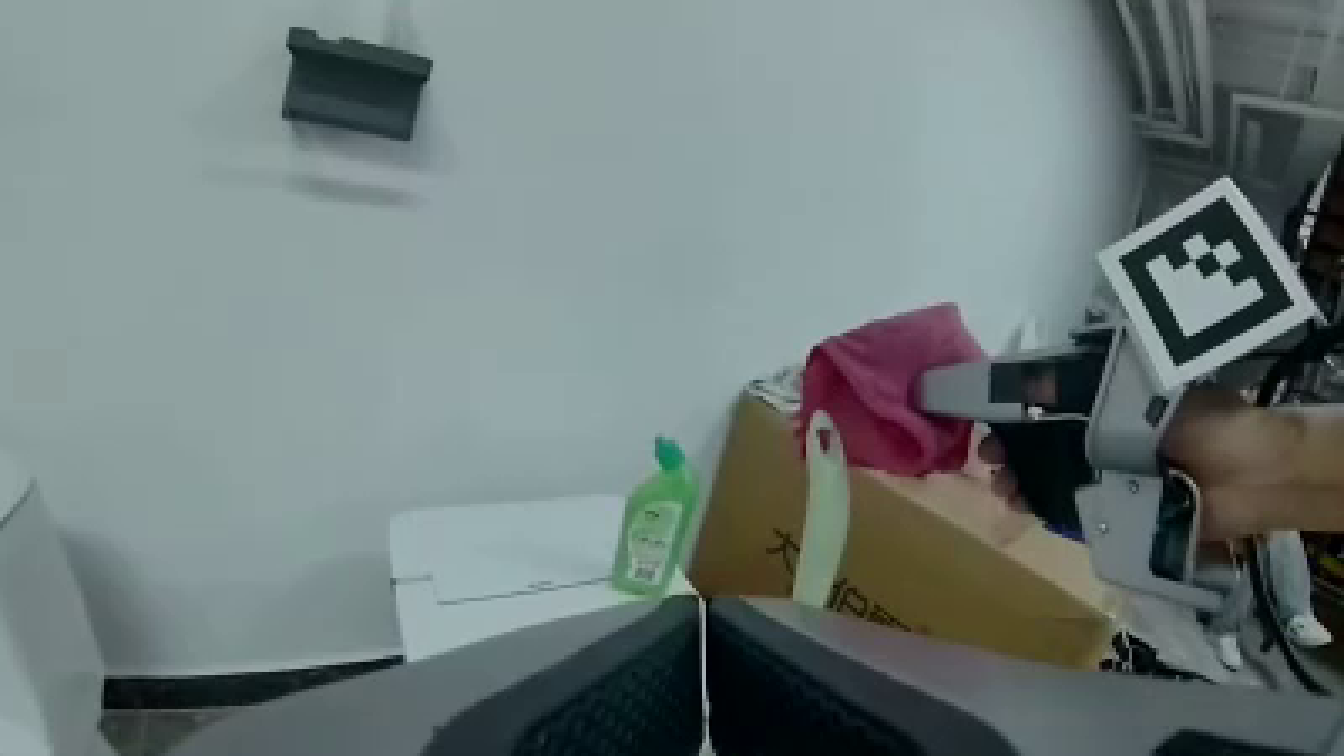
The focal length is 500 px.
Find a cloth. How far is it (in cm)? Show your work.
Position in the image: (895, 381)
Edges: (881, 471), (896, 317)
Span in the image = sqrt((896 - 881)^2 + (471 - 317)^2) = 155 px
Actual span: about 8.9 cm
Distance from the camera = focal length * actual span / span in the image = 500 * 8.9 / 155 = 28.7 cm
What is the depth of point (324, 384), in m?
0.587
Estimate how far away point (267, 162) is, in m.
0.465
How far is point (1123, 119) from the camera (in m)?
2.057
